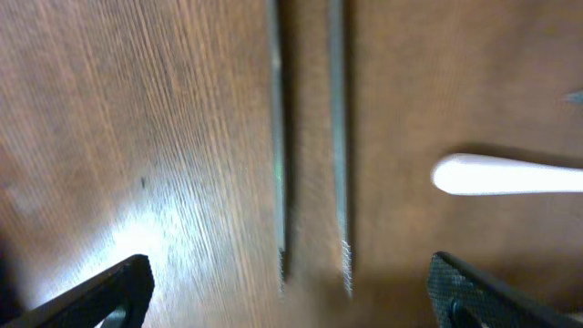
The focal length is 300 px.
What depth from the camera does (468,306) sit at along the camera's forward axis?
0.075 metres

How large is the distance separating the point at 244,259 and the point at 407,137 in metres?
0.111

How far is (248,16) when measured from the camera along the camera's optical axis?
0.368 ft

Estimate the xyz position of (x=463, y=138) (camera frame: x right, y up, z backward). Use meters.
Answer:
(0.085, 0.013, -0.145)

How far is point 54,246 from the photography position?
6.12 inches

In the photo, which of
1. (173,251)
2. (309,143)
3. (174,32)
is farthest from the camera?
(173,251)

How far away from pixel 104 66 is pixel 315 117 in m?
0.089

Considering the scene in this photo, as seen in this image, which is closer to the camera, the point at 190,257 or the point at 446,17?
the point at 446,17

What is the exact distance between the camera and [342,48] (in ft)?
0.395

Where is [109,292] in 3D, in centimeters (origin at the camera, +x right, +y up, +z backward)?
(-4.6, -3.2, -7.4)

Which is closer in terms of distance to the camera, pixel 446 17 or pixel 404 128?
pixel 446 17

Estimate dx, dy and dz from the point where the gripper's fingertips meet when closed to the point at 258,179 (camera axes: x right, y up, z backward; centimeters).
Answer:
(-1.6, 2.7, -5.1)

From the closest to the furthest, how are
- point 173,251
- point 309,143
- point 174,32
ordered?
point 174,32
point 309,143
point 173,251

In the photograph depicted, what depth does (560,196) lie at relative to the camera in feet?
0.550

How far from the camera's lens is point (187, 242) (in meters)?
0.161

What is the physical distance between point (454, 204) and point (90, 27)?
0.622ft

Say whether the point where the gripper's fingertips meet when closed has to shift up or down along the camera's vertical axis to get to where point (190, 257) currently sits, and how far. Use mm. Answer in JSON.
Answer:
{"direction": "down", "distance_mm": 18}

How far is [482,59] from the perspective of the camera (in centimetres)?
12.7

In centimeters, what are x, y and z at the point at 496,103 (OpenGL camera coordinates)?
(9.6, 2.9, -13.7)

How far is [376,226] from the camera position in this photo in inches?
6.57

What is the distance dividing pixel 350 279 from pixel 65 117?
17.2 cm

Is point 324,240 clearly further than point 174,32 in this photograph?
Yes

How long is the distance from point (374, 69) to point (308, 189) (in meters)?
0.065

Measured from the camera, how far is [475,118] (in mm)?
140

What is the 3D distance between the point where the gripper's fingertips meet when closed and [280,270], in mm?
86

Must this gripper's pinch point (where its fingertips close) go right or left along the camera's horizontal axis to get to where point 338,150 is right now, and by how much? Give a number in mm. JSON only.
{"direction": "right", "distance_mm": 23}

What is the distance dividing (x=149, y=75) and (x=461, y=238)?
7.39 inches
